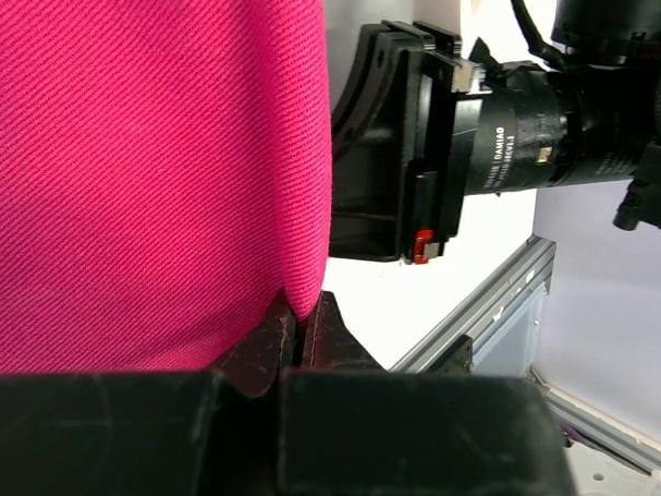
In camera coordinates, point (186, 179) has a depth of 14 centimeters.
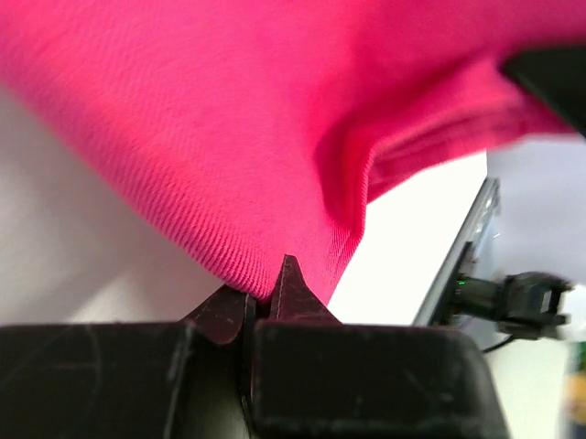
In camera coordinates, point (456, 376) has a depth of 3 centimeters.
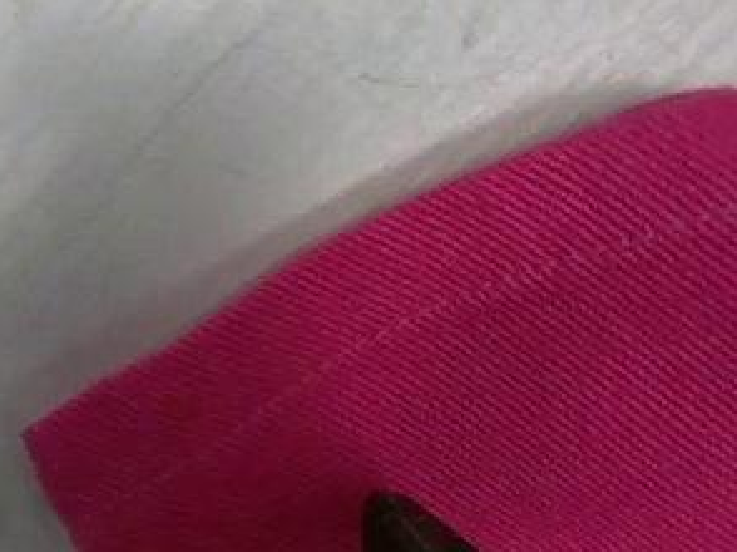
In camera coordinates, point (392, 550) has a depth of 12 centimeters.
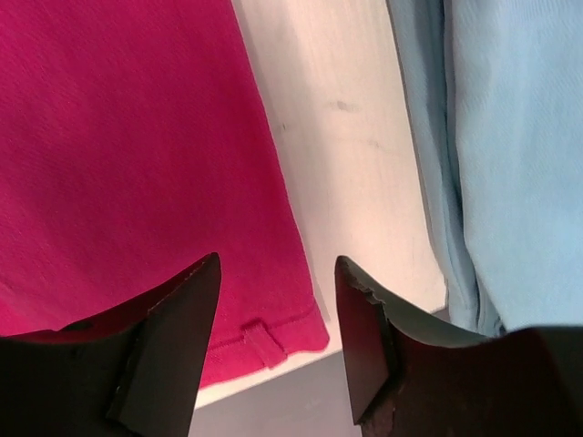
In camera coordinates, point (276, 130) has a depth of 15 centimeters.
